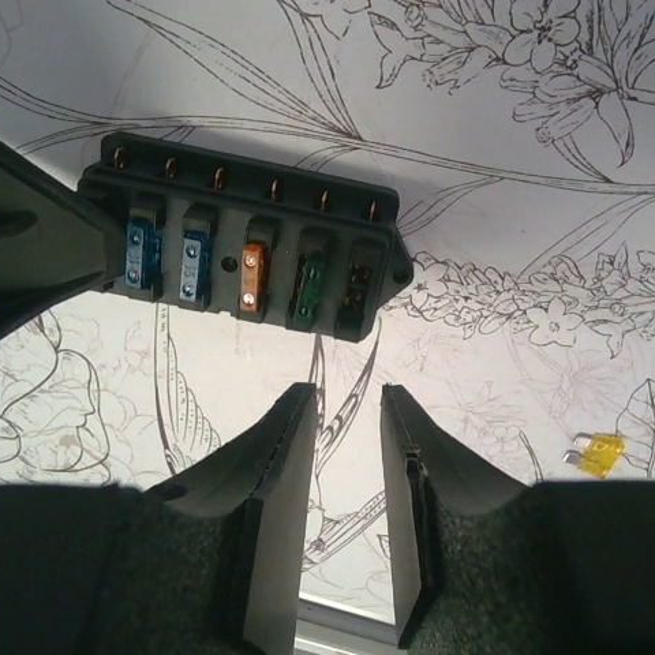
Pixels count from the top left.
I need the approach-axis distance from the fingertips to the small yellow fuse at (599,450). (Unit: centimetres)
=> 2.1cm
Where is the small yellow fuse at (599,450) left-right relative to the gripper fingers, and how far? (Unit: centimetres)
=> Right 10.6cm
